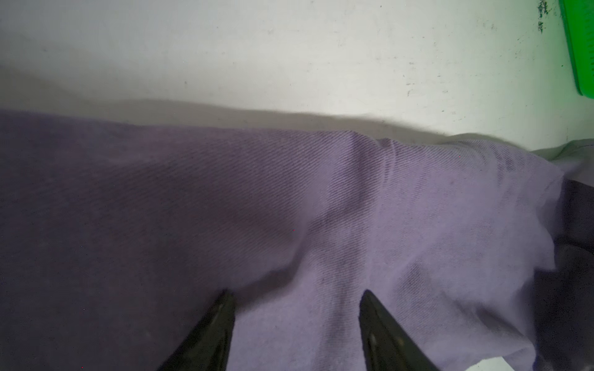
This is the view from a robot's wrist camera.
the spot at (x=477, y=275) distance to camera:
181 mm.
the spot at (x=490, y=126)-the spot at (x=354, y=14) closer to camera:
The spot at (x=354, y=14).
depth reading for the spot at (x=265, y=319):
103 mm.
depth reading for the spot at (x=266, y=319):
104 mm.
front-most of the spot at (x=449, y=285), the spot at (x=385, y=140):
The spot at (x=385, y=140).
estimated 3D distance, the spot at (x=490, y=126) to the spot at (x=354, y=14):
175 mm.
